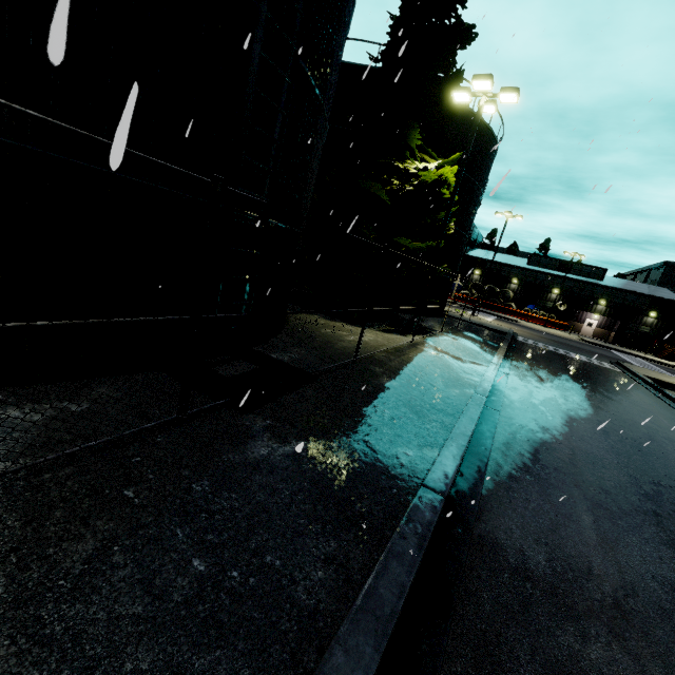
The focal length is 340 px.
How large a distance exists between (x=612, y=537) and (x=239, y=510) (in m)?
5.10

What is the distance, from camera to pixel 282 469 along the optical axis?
170 inches

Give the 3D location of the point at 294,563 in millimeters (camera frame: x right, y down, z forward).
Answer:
(-422, 2236, 3336)

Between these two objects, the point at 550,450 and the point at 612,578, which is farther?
the point at 550,450

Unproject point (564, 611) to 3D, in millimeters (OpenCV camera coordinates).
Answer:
(2265, 2727, 3363)

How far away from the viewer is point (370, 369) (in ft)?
29.4

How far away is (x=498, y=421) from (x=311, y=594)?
6.15 meters

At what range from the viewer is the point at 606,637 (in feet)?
10.5

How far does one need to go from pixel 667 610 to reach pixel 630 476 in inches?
153

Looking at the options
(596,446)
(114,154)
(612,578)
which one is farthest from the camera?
(596,446)

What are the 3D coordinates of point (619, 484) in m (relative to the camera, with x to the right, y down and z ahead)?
(5.31, 2.77, 6.35)

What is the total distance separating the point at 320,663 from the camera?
2.17 m

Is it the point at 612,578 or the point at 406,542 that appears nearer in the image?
the point at 406,542

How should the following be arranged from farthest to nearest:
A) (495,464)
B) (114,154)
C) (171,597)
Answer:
(495,464) > (171,597) > (114,154)

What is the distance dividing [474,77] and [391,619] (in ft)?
52.1

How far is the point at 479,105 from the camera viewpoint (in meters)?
13.3

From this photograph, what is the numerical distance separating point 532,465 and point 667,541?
1.89 m

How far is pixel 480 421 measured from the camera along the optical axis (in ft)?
24.5

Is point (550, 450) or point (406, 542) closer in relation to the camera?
point (406, 542)

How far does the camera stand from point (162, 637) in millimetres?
2455

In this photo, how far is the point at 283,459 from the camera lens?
14.6 ft

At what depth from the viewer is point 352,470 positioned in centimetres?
489

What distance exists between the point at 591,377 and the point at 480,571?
58.5 feet
